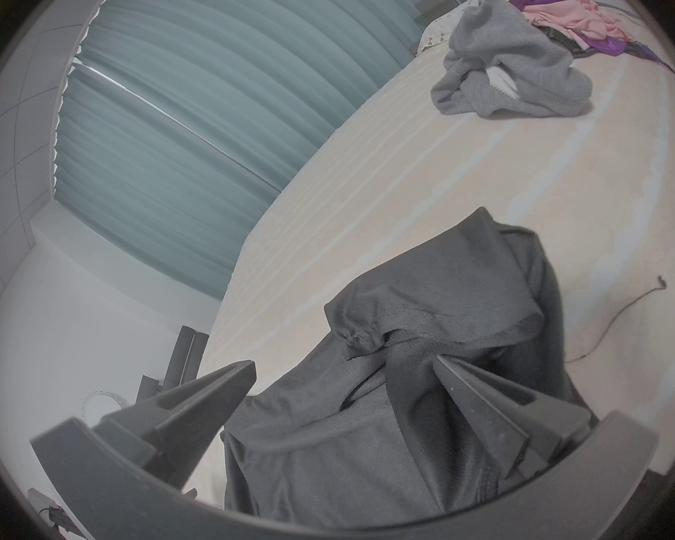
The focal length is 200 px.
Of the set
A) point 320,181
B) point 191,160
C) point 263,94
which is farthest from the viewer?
point 191,160

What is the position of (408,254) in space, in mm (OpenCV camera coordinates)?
(55, -12, 146)

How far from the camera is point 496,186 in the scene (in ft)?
0.42

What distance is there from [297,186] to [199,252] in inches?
60.04

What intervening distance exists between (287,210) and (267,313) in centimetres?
42.0

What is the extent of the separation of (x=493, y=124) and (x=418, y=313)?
229 mm

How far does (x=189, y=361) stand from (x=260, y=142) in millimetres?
2127

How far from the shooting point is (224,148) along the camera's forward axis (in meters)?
1.09

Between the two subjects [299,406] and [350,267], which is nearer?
[299,406]

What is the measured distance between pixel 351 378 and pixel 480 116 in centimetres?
32.1

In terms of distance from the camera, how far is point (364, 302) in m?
0.15

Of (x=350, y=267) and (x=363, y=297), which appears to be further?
(x=350, y=267)

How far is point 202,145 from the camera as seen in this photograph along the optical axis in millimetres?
1043

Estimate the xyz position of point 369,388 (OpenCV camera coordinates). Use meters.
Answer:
(0.023, 0.086, 0.129)

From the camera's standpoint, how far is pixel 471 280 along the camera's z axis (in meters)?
0.10

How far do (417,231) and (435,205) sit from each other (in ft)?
0.11

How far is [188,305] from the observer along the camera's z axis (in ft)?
6.25

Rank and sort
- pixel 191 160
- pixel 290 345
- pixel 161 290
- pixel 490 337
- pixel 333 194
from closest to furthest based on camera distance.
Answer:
pixel 490 337
pixel 290 345
pixel 333 194
pixel 191 160
pixel 161 290

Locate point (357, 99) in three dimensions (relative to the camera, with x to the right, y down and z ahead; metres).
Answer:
(0.124, -1.063, 0.975)

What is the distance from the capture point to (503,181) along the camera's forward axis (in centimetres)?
12.3

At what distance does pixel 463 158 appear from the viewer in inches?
6.57

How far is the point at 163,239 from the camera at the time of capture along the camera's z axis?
152.6 cm
